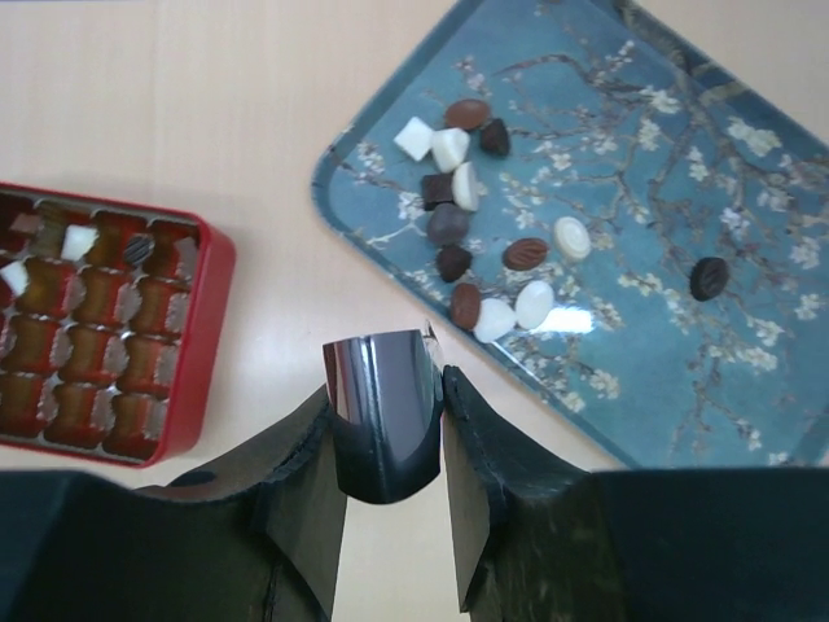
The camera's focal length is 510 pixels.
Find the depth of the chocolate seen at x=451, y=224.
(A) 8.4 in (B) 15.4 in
B

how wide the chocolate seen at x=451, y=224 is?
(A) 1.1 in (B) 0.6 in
A

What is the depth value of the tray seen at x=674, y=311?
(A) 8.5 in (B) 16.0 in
B

